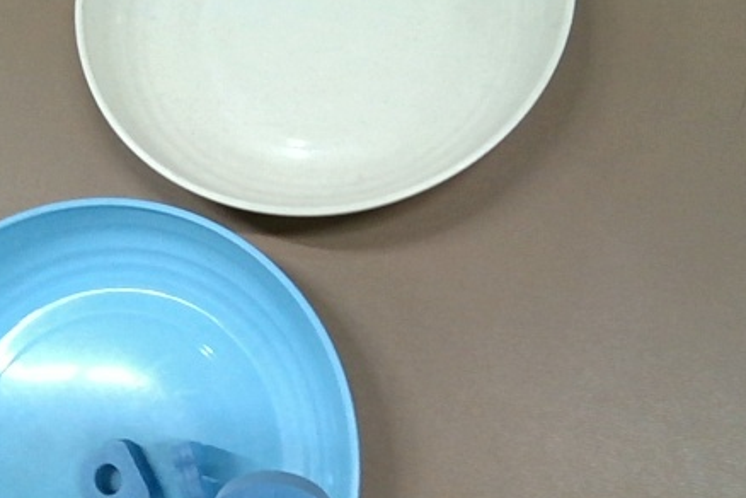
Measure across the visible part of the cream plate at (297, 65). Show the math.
True size ≈ 18.3 cm
Edges: (84, 65), (556, 65)
Size in the image = 556 - 84 = 472 px
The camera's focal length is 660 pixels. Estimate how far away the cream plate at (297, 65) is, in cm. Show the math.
Depth = focal length * true size / size in the image = 660 * 18.3 / 472 = 25.6 cm
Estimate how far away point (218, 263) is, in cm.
25.0
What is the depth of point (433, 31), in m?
0.27
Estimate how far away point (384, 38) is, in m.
0.28
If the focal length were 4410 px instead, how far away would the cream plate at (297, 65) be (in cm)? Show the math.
Depth = focal length * true size / size in the image = 4410 * 18.3 / 472 = 171.0 cm
